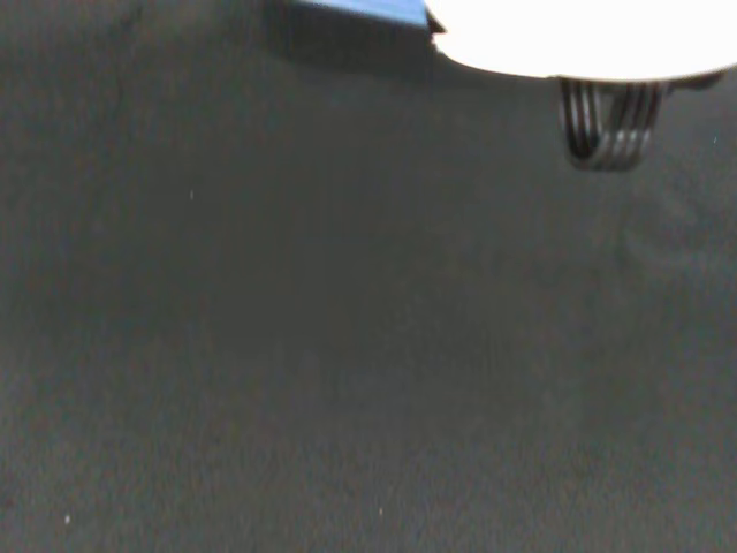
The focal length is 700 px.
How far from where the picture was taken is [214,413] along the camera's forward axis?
314 millimetres

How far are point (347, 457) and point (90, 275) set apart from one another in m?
0.141

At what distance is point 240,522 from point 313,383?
6.8 centimetres

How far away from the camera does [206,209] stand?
0.322 m

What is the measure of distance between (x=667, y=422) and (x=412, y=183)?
0.513 ft

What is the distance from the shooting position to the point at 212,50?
326mm

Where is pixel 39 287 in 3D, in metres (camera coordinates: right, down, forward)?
(-0.149, 0.004, 0.318)

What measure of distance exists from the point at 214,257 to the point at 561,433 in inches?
6.88

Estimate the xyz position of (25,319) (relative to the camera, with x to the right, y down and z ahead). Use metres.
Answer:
(-0.154, 0.019, 0.316)

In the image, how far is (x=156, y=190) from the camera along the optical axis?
32.3 cm

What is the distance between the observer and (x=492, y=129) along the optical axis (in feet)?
1.066

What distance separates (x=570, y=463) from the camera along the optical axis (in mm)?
314

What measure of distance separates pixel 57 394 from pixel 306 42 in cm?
19.5

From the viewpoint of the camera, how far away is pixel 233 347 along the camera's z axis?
1.039 feet

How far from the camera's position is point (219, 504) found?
311 millimetres

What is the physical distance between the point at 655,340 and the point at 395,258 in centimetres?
12.3

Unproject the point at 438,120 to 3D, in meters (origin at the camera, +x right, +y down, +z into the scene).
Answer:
(0.031, -0.073, 0.325)

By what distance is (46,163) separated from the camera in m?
0.323
